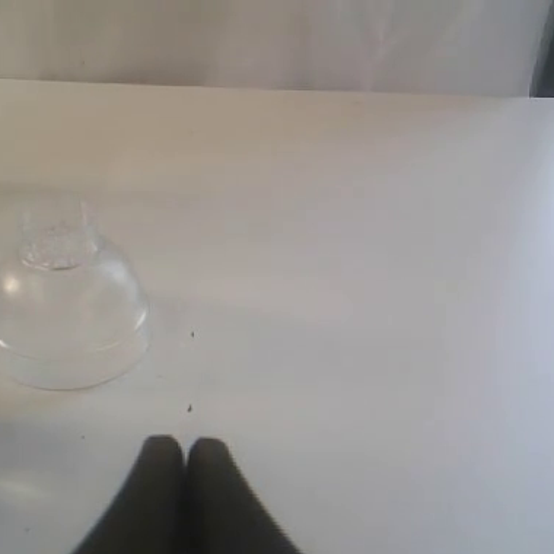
The side of the gripper that the cap seen at <69, 298> is on is the left.
